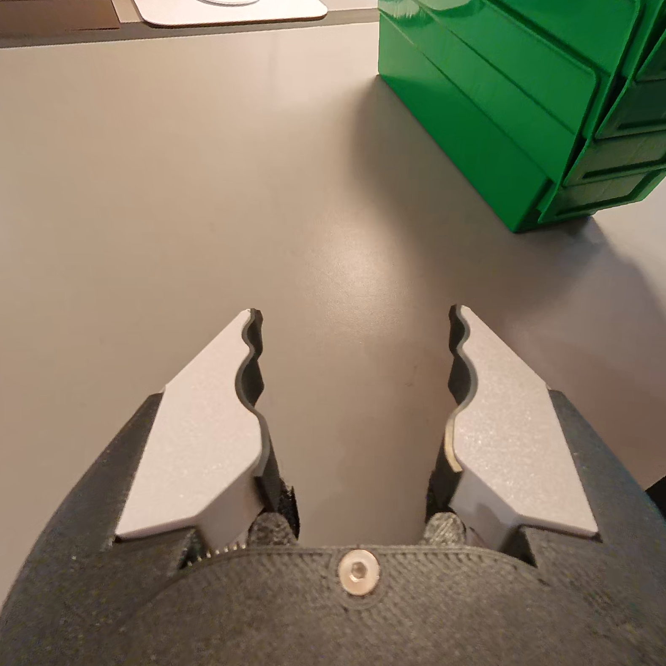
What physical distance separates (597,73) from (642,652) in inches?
8.46

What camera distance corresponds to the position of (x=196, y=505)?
64mm

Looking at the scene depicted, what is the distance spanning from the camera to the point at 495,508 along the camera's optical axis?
0.06 metres

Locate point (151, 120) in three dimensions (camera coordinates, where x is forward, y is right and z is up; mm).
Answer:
(308, -151, 179)

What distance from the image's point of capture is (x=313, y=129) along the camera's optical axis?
0.31m

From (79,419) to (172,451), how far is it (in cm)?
12.5

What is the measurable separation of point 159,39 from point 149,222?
11.62 inches

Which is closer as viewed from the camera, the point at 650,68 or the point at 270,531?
the point at 270,531

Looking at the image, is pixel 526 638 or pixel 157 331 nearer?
pixel 526 638

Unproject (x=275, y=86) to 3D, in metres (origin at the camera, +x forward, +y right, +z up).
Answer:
(0.352, -0.054, 0.244)

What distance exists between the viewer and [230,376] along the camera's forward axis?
9.6 cm

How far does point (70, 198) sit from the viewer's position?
0.821 feet

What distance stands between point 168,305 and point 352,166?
0.18 metres

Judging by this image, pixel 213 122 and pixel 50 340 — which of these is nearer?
pixel 50 340

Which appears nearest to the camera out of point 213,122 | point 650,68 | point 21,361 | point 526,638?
point 526,638

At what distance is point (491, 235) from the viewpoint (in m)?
0.24

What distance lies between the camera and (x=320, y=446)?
0.530 ft

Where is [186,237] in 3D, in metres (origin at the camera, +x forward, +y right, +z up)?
(0.234, -0.094, 0.062)

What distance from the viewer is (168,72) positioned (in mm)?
355

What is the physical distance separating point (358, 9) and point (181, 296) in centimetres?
51.8

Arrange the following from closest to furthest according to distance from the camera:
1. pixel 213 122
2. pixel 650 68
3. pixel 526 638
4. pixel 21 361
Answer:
1. pixel 526 638
2. pixel 650 68
3. pixel 21 361
4. pixel 213 122

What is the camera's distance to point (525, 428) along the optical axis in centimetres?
7.4

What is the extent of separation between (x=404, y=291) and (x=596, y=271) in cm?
14.2
